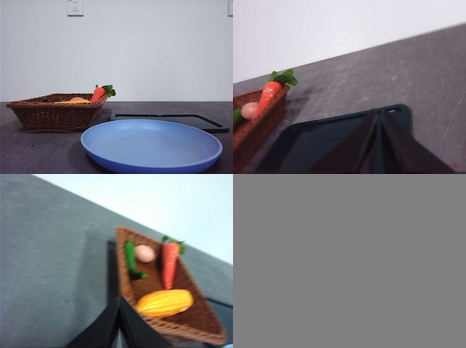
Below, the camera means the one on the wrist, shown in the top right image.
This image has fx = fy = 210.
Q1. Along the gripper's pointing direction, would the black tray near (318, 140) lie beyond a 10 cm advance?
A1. Yes

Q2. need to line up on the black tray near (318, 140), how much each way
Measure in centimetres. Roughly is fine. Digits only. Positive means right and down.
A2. (-11, 19)

